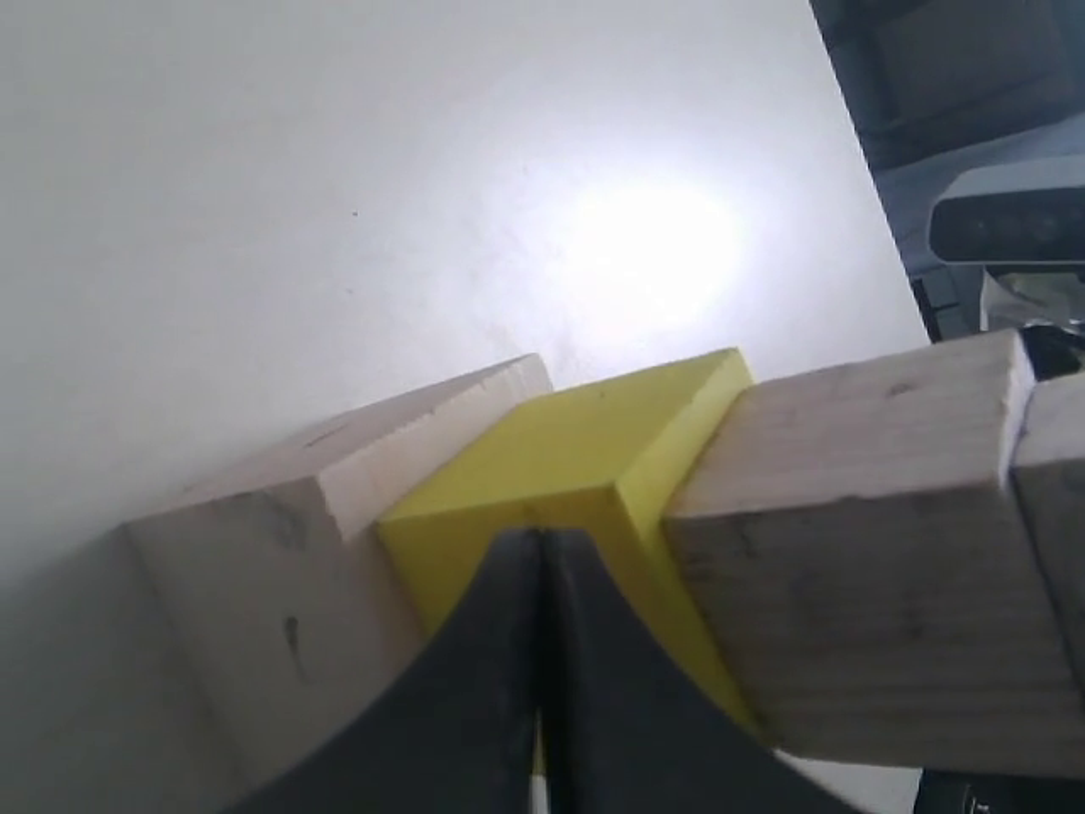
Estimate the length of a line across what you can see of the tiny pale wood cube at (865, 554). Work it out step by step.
Physical size ≈ 6.7 cm
Edge pixels: (837, 368), (897, 764)
Apparent size = √((897 − 837)² + (764 − 368)²) = 401 px
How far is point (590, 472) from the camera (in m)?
0.139
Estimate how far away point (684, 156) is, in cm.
50.6
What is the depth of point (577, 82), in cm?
42.8
